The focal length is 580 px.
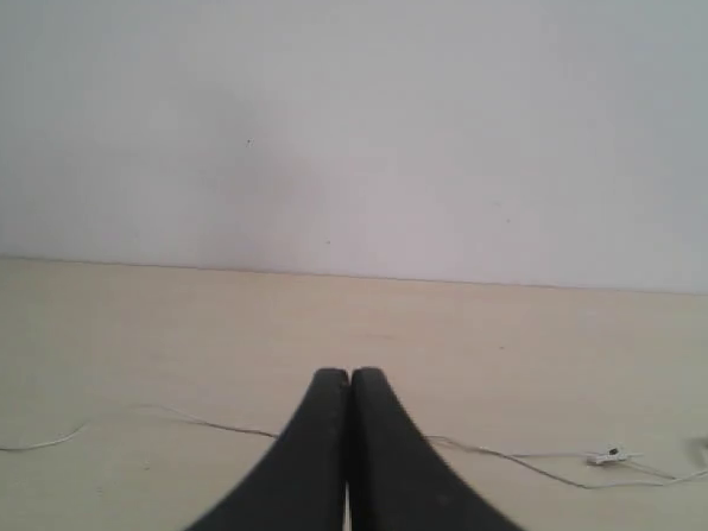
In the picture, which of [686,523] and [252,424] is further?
[252,424]

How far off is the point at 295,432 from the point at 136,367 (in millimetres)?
496

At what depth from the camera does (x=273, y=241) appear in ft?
2.362

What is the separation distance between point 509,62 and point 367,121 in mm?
159

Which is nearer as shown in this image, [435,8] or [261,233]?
[435,8]

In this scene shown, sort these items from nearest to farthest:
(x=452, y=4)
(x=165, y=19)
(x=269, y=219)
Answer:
(x=452, y=4)
(x=165, y=19)
(x=269, y=219)

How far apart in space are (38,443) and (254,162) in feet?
1.208

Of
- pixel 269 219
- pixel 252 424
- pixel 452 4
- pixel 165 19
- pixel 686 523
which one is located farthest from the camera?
pixel 269 219

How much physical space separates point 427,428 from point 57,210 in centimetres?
55.5

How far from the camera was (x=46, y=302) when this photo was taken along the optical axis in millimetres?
659

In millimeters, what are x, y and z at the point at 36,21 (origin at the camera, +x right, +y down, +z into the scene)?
(-358, -275, 654)

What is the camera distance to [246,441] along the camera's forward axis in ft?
1.480

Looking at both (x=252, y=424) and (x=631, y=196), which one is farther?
(x=631, y=196)

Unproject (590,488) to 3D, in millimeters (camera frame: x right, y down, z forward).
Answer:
(161, 151, 408)

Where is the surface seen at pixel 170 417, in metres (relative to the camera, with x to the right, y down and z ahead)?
(-0.148, 0.122, 0.477)

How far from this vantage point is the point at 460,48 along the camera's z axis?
60.1cm

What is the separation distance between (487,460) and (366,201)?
340mm

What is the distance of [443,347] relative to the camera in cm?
57.0

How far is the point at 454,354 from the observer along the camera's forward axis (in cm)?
55.9

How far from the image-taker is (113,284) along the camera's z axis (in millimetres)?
701

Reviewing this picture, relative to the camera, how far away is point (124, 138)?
0.694 metres

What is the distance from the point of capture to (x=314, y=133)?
2.165 feet

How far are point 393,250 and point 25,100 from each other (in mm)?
473
